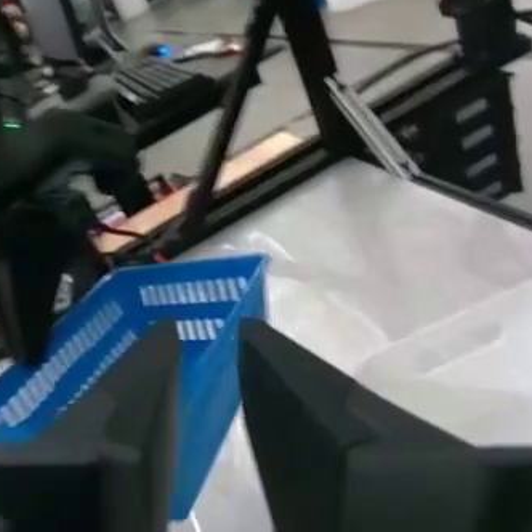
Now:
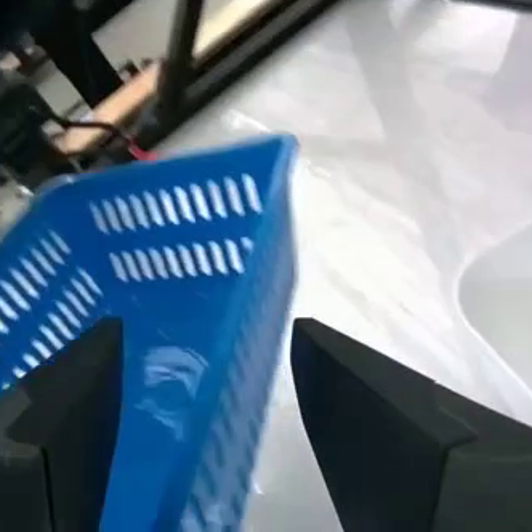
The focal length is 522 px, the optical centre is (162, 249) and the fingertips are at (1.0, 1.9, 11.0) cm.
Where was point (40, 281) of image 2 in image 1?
[101, 332]
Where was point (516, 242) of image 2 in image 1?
[403, 347]
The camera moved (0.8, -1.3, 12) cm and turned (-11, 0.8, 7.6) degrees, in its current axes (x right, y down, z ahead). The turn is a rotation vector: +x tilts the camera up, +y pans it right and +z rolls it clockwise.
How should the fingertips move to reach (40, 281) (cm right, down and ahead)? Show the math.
Match in image 1: (101, 332)
Lens distortion: small
Without the rotation = (101, 332) rotated by (11, -0.8, -7.6) degrees = (99, 239)
Shift in x = 99 − 40 = 59 px
Pixels from centre = 99 − 162 = -63 px
Depth = (focal length × move right − pixels from centre × move ahead) / shift = (522 × 0.8 − (-63) × 12) / 59 = (417.6 − (-756)) / 59 = 1173.6 / 59 = 19.9 cm
Right of the camera = (x − centre x) × depth / focal length = (40 − 162) × 19.9 / 522 = -4.7 cm
Down from the camera = (y − centre y) × depth / focal length = (281 − 249) × 19.9 / 522 = 1.2 cm
From the fingertips = (right, down, depth) − fingertips = (-4.7, 1.2, 19.9) − (1.0, 1.9, 11.0) = (-5.7, -0.7, 8.9) cm
Between the fingers? no
